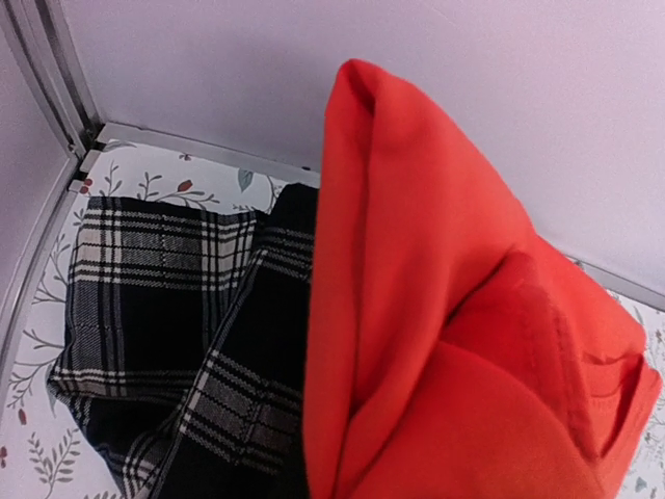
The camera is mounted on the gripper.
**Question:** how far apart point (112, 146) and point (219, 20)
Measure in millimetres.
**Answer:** It's about 132mm.

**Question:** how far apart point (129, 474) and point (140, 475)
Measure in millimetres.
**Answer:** It's about 8mm.

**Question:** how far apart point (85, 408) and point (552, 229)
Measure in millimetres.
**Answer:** It's about 357mm.

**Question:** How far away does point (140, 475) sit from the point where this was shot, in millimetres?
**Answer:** Depth: 123mm.

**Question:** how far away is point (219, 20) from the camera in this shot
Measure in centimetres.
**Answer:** Point (219, 20) sits about 16.0cm away.

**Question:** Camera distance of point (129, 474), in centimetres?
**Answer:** The depth is 12.4cm.

